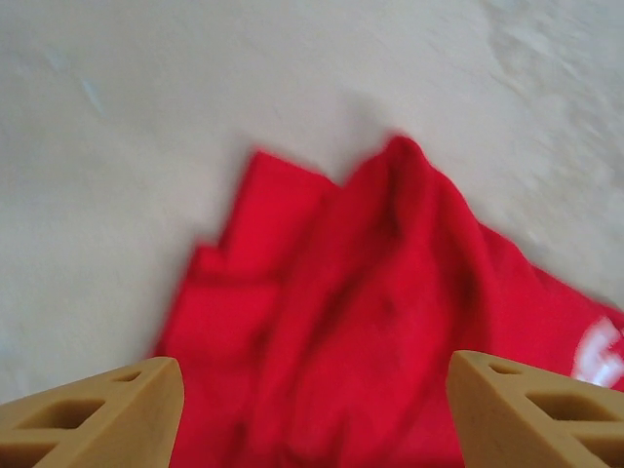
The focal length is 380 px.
[request] depth from camera for the point at x=461, y=335
[reply] 0.205 meters
[request] From this vantage point, how far off is the point at x=355, y=231?
[reply] 0.189 meters
[request] Find the distance between the point at x=343, y=68 and the camera.
[reply] 0.190 meters
[request] Range to the point at x=532, y=354?
[reply] 0.230 meters
[request] How far is the point at x=546, y=348 from where the picture was taken?
[reply] 0.234 meters
[request] How far does the point at x=175, y=158 lie from the point of view of this shot?
[reply] 0.162 meters
[request] What's the depth to the point at x=585, y=120?
[reply] 0.259 meters
